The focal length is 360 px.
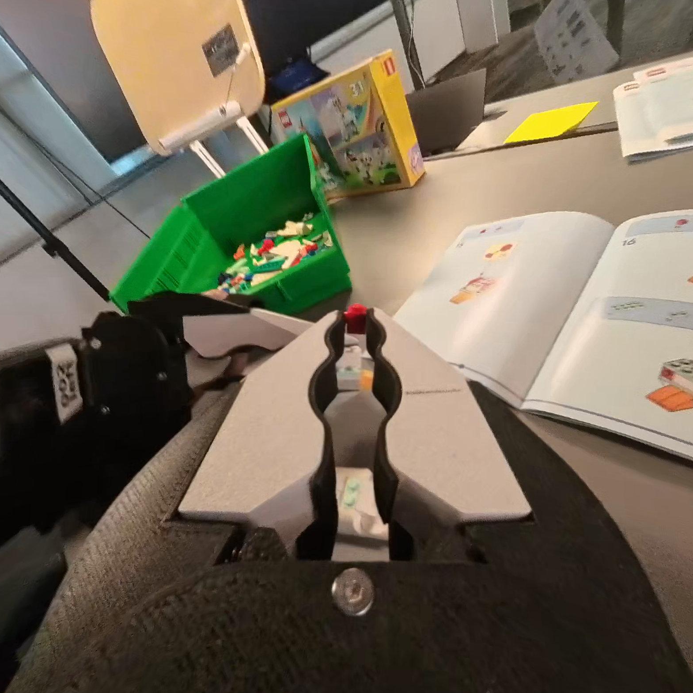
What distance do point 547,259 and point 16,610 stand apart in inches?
22.38

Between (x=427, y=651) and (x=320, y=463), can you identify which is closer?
(x=427, y=651)

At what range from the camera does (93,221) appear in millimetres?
2485

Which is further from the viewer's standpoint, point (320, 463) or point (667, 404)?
point (667, 404)

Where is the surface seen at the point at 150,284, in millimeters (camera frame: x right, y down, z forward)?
(-206, -66, 383)

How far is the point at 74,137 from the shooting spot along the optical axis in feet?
7.655

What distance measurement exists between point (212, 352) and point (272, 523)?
16.2cm

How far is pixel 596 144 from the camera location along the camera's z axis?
0.343 m

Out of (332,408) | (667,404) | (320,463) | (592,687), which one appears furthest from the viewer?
(332,408)

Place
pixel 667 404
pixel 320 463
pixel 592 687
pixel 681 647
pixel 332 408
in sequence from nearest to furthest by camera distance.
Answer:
pixel 592 687
pixel 320 463
pixel 681 647
pixel 667 404
pixel 332 408

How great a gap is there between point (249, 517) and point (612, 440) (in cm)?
17.4

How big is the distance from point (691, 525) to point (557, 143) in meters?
0.393

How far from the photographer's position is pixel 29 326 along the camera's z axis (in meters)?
2.385

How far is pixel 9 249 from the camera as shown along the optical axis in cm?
224.3

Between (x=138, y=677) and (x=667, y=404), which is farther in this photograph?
(x=667, y=404)

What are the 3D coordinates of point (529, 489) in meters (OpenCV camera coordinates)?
(0.035, 0.027, 0.067)

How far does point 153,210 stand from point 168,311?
117.39 inches

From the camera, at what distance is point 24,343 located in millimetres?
2372

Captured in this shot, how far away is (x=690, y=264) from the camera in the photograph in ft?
0.640

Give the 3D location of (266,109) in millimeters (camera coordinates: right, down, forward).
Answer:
(-390, -1171, 1767)

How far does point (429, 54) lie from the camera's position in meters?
4.047

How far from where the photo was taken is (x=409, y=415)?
85mm

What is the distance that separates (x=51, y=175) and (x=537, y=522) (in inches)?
123.75
